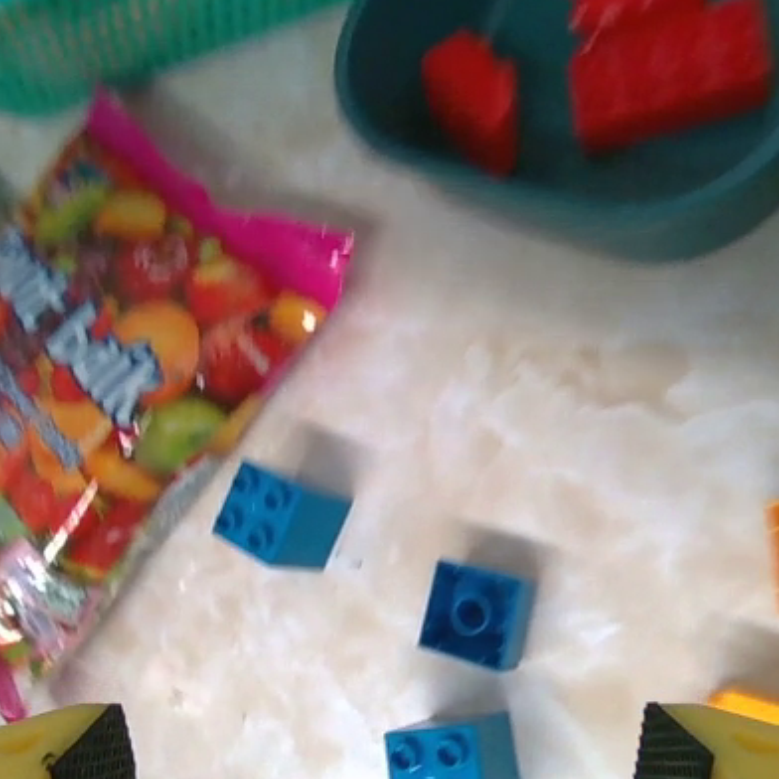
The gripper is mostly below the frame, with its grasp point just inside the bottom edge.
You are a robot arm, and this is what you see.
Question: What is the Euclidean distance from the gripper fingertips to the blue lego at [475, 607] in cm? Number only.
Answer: 18.0

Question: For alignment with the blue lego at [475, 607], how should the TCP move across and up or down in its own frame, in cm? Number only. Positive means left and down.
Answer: -3.2, 9.4

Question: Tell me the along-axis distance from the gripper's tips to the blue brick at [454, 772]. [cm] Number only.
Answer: 10.6

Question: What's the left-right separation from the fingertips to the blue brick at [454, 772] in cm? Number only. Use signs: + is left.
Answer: -2.2

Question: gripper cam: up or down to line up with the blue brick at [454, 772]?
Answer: down

